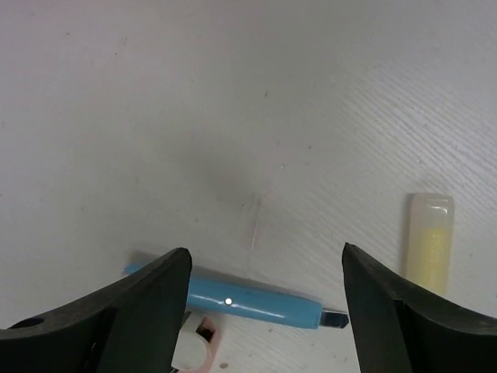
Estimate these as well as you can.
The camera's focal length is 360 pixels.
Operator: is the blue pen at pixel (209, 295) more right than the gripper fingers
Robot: No.
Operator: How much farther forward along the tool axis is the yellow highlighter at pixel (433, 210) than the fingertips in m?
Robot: ~0.048 m.
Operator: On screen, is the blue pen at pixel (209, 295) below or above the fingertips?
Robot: Below.
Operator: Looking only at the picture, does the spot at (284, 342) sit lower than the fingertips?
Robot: Yes.
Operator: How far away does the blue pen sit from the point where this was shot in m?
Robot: ~0.217 m.
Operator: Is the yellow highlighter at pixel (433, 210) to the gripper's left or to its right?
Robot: Right.
